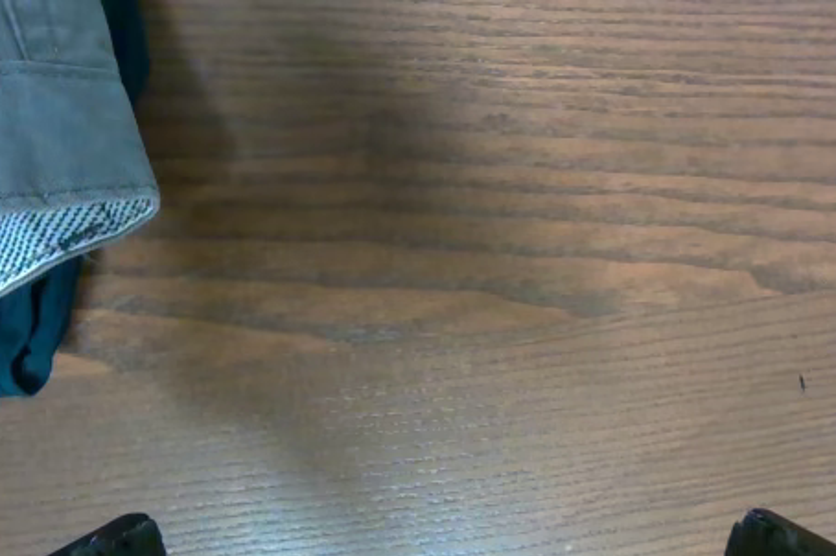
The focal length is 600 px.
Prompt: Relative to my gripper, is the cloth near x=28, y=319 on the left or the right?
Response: I'm going with left.

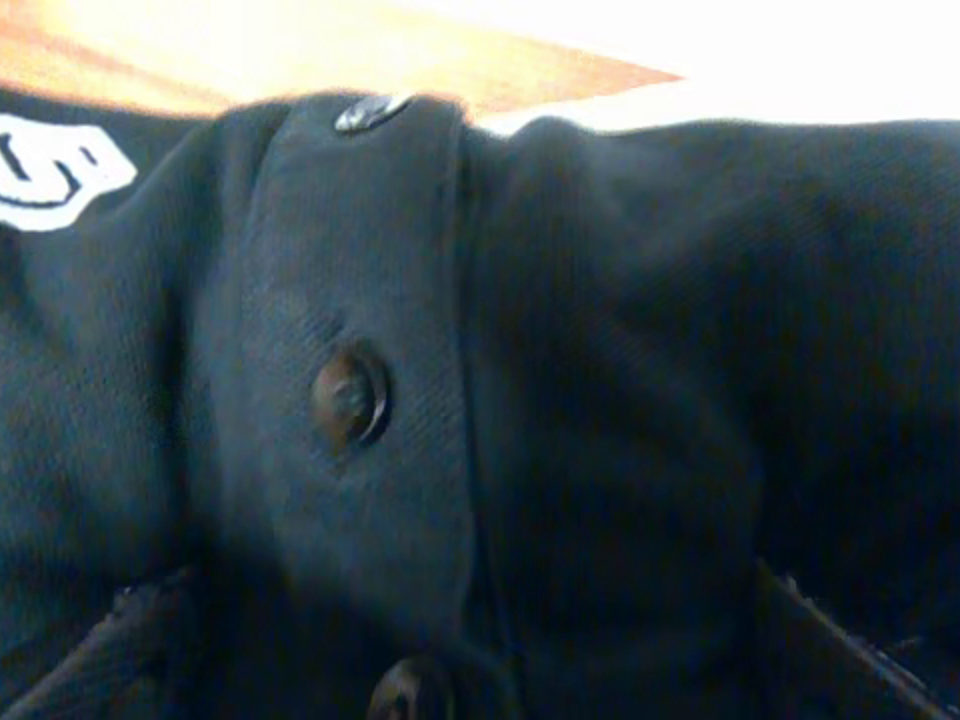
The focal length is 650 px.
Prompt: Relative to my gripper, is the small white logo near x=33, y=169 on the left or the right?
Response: I'm going with left.

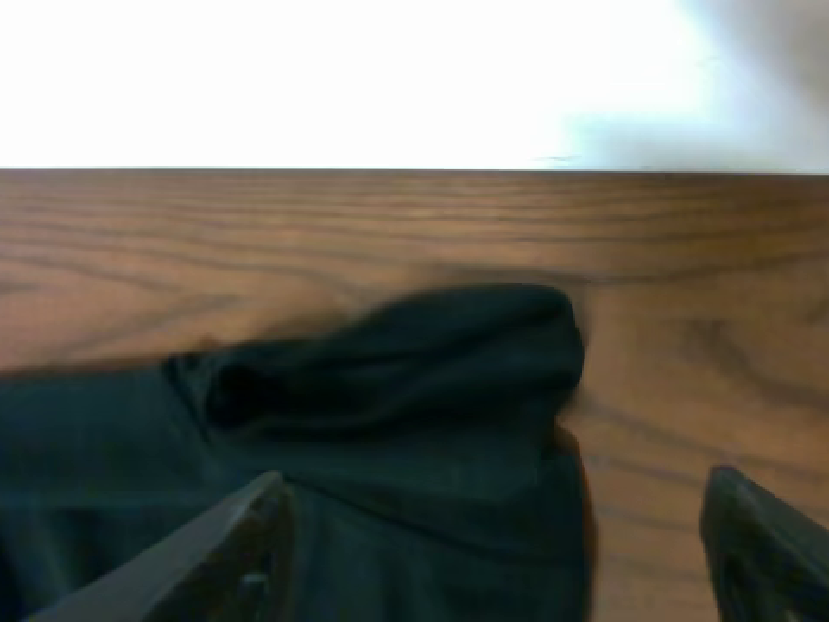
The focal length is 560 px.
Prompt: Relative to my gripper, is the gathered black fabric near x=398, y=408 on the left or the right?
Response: I'm going with left.

